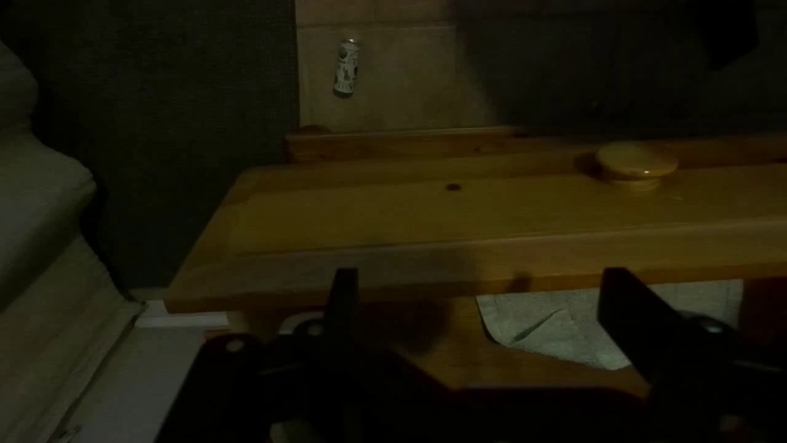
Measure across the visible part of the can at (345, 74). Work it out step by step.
Real size ≈ 11.4 cm
Opposite edges: (343, 98), (350, 38)
Apparent size = √((350 - 343)² + (98 - 38)²) = 60 px
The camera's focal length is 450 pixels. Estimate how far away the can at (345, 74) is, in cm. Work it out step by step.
Distance from the camera = focal length · real size / apparent size = 450 · 11.4 / 60 = 85.5 cm
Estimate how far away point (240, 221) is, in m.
0.279
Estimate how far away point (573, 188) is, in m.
0.282
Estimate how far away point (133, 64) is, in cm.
87.7
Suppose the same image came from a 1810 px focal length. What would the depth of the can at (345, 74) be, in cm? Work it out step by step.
Distance from the camera = focal length · real size / apparent size = 1810 · 11.4 / 60 = 343.9 cm
